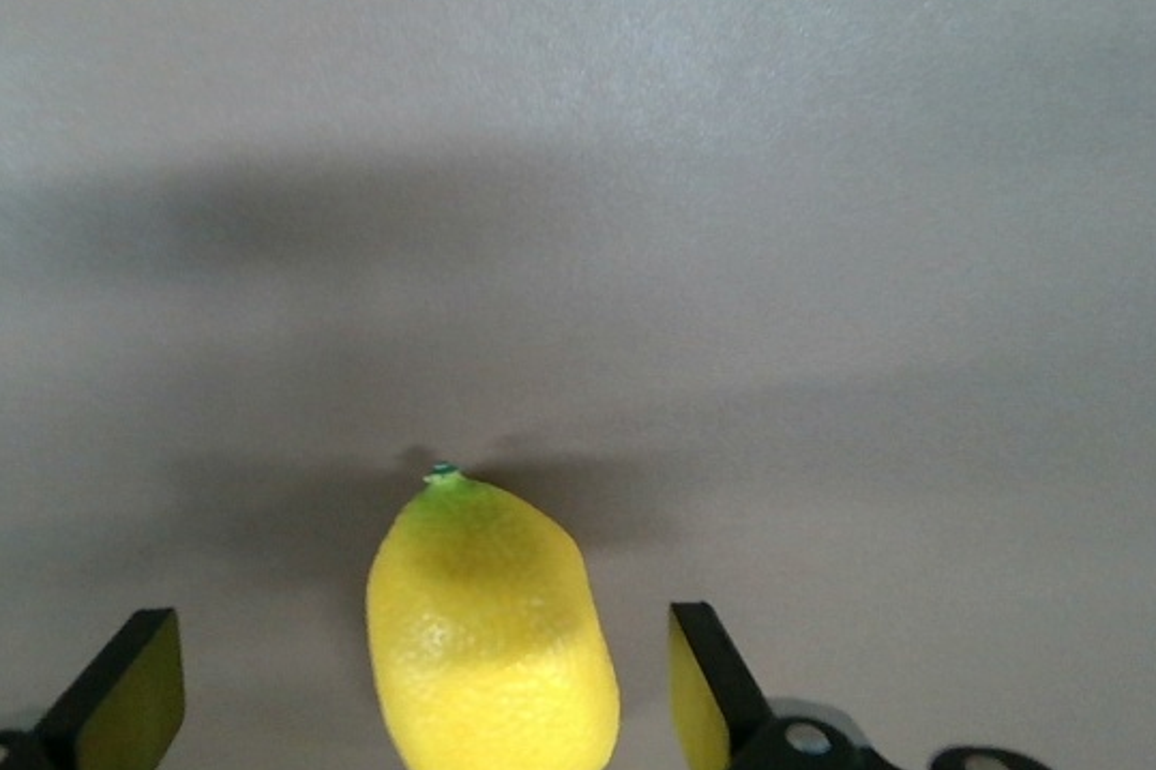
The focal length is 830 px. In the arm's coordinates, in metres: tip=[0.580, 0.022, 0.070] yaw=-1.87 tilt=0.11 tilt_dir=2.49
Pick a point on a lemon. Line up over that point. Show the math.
Lemon: at (498, 691)
Going straight down, the gripper lands at: (440, 527)
Gap right in the image ≈ 0.014 m
Gap up in the image ≈ -0.029 m
Image right, in the arm's axes = (cos(yaw), sin(yaw)) = (cos(-1.87), sin(-1.87)) = (-0.295, -0.956)
Image up, in the arm's axes = (-sin(yaw), cos(yaw)) = (0.956, -0.295)
Move = gap right × image right + gap up × image up = 0.014 × (-0.295, -0.956) + (-0.029) × (0.956, -0.295) = (-0.032, -0.005) m
New position = tip + move = (0.580, 0.022) + (-0.032, -0.005) = (0.548, 0.017) m
Length of the move = √((-0.032)² + (-0.005)²) = 0.032 m
Already lined up (within 0.02 m)? 0.032 ≥ 0.02, so no
